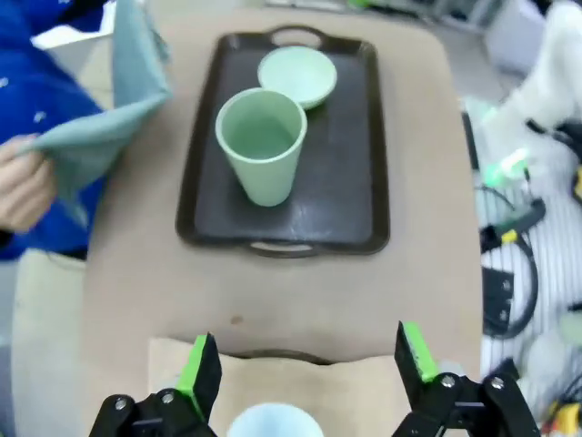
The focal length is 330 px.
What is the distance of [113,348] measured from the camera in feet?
1.310

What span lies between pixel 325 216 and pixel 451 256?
0.654ft

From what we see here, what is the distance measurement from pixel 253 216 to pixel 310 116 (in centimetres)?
18.4

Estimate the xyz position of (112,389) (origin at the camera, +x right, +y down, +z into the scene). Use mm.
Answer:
(-254, 237, 382)

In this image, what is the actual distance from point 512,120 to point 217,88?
578 mm

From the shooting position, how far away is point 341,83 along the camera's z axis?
0.524m

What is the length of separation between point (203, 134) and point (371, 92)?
283 mm

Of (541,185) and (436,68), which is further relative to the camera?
(541,185)

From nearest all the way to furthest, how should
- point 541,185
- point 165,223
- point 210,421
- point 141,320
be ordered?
point 210,421 → point 141,320 → point 165,223 → point 541,185

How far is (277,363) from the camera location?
1.253ft

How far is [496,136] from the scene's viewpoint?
1.994 ft

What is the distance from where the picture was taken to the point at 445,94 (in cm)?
53.1

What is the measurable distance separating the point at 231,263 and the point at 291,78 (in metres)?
0.309

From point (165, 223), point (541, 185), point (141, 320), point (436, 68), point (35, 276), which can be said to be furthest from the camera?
point (35, 276)

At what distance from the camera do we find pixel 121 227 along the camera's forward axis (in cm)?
45.0

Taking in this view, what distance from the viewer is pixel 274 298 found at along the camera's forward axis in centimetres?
42.7

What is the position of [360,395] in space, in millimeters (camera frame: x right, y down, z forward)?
(91, 221, 377)

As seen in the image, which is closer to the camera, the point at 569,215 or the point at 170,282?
the point at 170,282

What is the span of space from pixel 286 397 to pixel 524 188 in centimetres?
66.8

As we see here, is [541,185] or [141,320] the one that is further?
[541,185]

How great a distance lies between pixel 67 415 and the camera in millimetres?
1122

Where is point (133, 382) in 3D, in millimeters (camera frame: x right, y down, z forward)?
(-218, 222, 387)

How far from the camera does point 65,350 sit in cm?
121.3
